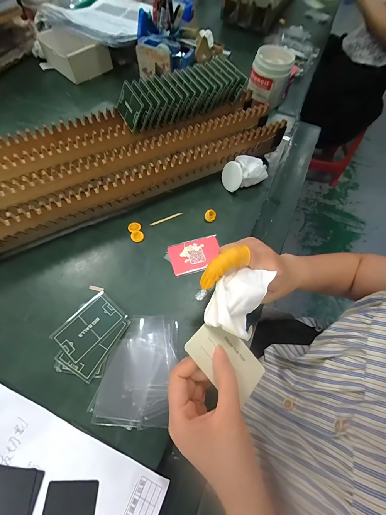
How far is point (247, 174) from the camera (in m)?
0.418
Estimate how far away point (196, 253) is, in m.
0.383
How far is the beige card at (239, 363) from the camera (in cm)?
23.7
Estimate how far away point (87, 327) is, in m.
0.320
